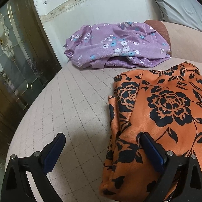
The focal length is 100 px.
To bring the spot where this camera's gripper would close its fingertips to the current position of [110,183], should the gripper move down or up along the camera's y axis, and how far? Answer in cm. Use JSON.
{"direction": "down", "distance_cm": 4.2}

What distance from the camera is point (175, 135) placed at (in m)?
0.079

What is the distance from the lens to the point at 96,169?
11.6 cm

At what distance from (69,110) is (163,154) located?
0.217 metres

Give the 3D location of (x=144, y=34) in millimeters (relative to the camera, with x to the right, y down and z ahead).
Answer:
(196, -310, 329)

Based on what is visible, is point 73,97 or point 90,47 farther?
point 90,47

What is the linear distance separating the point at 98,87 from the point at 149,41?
313 millimetres

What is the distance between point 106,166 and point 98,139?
0.065 metres

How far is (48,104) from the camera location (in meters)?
0.280

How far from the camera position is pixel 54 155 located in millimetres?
76

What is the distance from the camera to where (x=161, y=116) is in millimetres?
103

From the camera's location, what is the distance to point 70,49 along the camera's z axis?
0.521 m

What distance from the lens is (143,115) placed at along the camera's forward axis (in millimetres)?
114

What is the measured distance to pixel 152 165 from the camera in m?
0.066

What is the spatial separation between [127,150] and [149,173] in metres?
0.035

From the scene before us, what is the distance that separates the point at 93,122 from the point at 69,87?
0.186 meters

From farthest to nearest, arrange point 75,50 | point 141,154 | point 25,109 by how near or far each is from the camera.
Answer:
1. point 25,109
2. point 75,50
3. point 141,154

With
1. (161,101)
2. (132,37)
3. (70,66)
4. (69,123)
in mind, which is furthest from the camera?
(70,66)

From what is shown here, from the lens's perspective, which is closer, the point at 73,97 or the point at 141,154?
the point at 141,154

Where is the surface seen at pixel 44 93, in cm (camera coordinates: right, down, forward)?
(-24.5, -3.8, 36.3)

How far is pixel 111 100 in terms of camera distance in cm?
16.4

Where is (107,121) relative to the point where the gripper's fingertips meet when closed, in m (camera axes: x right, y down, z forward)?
(0.010, -0.004, 0.051)

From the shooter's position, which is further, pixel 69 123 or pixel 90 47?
pixel 90 47

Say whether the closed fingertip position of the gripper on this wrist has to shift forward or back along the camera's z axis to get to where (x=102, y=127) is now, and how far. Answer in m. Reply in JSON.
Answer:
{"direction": "forward", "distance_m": 0.044}

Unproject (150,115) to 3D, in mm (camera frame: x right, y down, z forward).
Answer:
(63, 18, 109)

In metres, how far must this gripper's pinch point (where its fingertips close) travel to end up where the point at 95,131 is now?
0.044

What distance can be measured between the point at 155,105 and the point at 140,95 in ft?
0.097
